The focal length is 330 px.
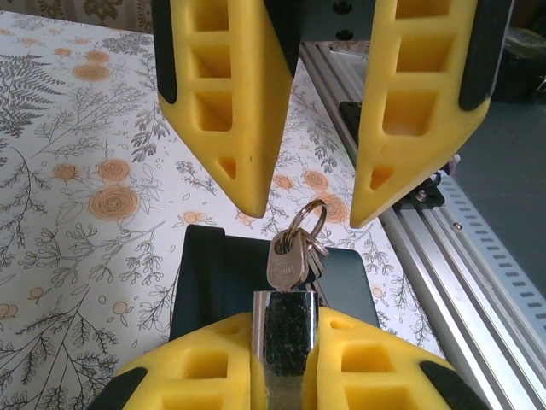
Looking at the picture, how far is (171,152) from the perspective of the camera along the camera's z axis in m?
0.341

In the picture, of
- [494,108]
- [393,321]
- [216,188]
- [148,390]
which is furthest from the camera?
[494,108]

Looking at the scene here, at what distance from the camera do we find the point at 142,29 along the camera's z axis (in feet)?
1.813

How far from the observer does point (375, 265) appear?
305mm

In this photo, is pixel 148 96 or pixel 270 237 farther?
pixel 148 96

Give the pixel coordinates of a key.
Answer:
(289, 264)

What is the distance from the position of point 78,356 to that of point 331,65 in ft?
1.826

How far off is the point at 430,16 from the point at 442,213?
0.351 meters

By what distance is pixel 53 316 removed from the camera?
21.2cm

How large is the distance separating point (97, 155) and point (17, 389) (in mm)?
202

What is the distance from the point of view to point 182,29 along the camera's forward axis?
0.081 metres

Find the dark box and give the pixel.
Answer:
(214,273)

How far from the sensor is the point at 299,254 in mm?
87

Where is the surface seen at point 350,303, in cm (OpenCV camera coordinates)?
(2.7, 3.6, 12.3)

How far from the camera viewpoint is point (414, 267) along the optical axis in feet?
1.033

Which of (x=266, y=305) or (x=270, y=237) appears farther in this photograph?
(x=270, y=237)

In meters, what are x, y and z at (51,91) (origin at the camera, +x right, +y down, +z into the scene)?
(-0.246, -0.125, 0.361)

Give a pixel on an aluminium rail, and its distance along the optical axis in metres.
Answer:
(478,283), 0.320 metres

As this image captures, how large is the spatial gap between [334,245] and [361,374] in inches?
9.91

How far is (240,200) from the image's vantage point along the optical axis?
0.087 m

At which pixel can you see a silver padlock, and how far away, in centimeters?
[289, 342], 7.1 centimeters
